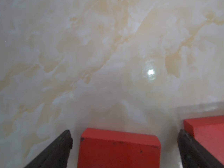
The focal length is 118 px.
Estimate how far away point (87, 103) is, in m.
0.103
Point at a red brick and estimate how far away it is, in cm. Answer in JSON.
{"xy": [119, 155], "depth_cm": 8.6}
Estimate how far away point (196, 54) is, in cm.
10.4
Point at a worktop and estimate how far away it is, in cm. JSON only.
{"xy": [122, 41], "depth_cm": 10.6}
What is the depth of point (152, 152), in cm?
8.5
